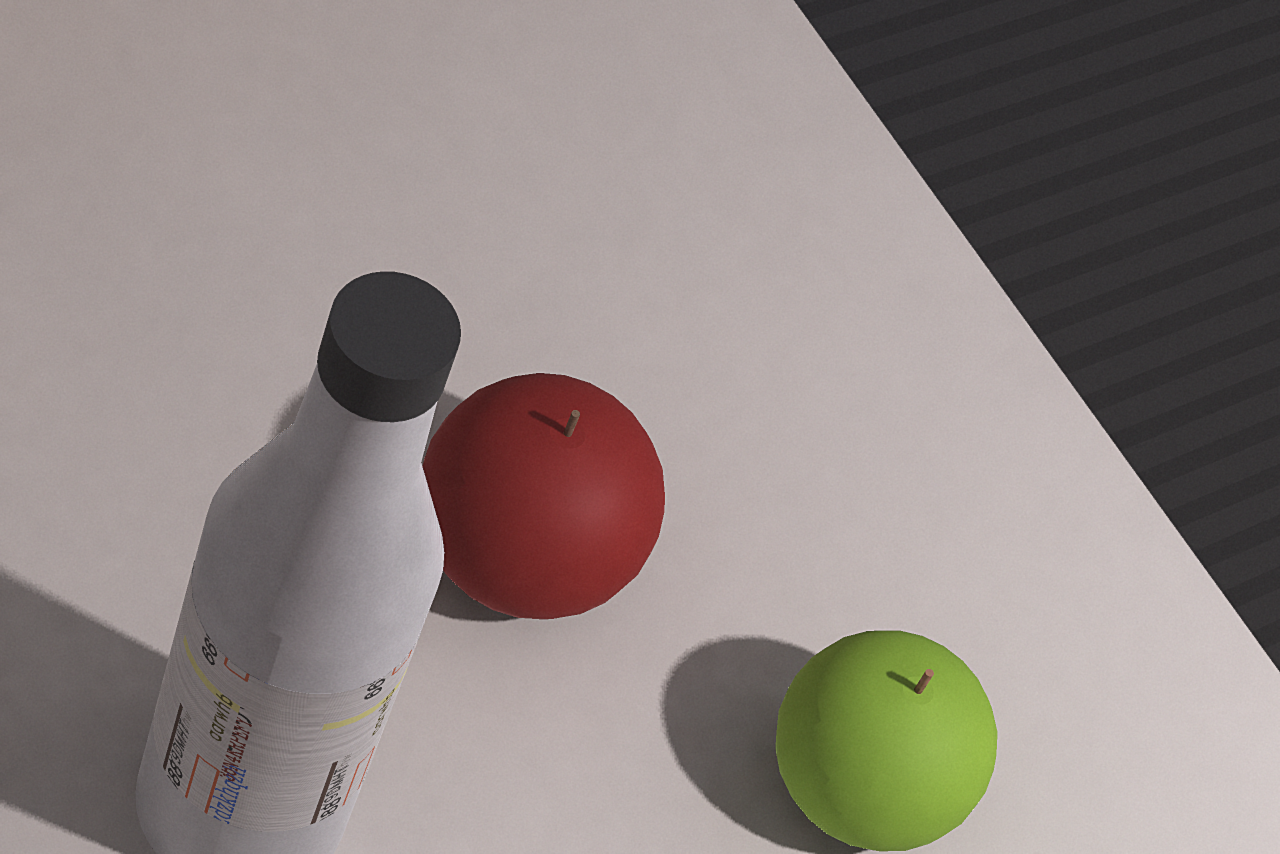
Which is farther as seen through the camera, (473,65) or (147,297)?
(473,65)

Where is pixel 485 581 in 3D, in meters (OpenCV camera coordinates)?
(-0.045, 0.045, 0.934)

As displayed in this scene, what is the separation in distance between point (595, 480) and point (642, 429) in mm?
32

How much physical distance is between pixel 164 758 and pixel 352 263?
0.219 m

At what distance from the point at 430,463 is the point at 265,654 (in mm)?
158

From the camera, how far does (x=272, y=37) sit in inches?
42.27

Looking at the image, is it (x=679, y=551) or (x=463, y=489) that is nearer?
(x=463, y=489)

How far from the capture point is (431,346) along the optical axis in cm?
72.9

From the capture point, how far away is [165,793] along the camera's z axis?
0.873m

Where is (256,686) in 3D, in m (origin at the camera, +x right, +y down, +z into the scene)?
(-0.095, 0.065, 0.806)

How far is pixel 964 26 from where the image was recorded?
2307 millimetres

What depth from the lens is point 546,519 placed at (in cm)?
92.1

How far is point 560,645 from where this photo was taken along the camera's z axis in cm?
96.8

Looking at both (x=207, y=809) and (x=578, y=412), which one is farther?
(x=578, y=412)

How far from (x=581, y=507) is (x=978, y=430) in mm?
185

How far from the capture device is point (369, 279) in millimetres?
735

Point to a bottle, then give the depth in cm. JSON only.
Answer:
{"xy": [306, 594], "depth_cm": 77.7}

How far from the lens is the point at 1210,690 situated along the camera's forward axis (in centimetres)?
101.9
